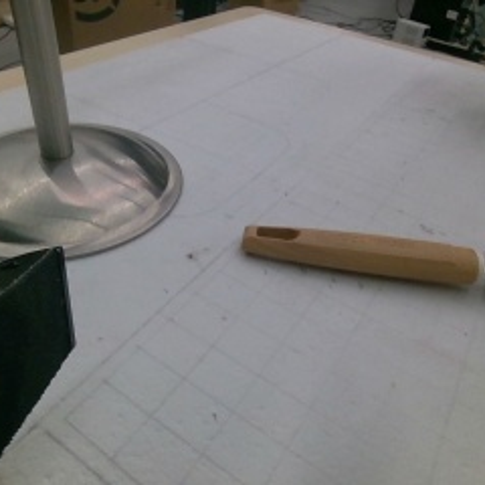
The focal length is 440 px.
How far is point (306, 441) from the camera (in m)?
0.160
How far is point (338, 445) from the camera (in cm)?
16.0
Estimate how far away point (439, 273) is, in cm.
22.2
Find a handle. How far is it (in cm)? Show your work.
Location: (413, 259)
Edge pixels: (243, 235), (481, 269)
Size in pixels = √((481 − 243)² + (269 − 235)²) = 240 px
True size ≈ 12.3 cm
Distance = focal length × true size / size in pixels = 440 × 12.3 / 240 = 22.6 cm
